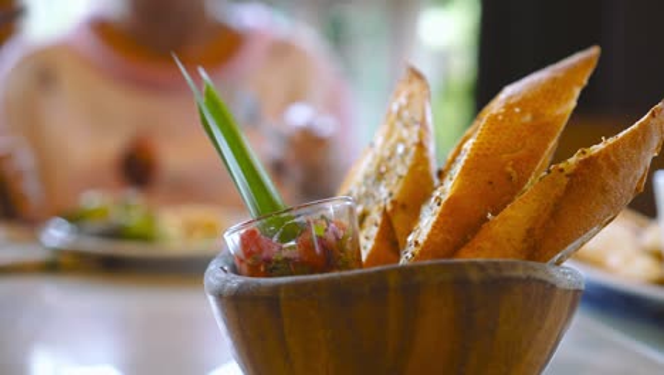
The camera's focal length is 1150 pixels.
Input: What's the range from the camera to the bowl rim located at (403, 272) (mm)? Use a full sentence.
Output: The estimated depth of the bowl rim located at (403, 272) from the camera is 434 millimeters.
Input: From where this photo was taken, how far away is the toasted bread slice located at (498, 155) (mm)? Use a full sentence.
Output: Relative to the camera, the toasted bread slice located at (498, 155) sits at a depth of 501 millimeters.
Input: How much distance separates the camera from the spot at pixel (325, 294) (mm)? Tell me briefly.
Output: The depth of the spot at pixel (325, 294) is 439 millimeters.
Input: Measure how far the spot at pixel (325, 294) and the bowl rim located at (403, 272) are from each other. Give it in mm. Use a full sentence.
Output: The spot at pixel (325, 294) and the bowl rim located at (403, 272) are 31 millimeters apart.
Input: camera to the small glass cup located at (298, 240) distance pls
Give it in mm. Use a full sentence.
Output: The picture puts the small glass cup located at (298, 240) at a depth of 484 millimeters.
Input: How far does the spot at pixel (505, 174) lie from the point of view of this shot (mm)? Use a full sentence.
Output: The spot at pixel (505, 174) appears at a camera distance of 500 millimeters.
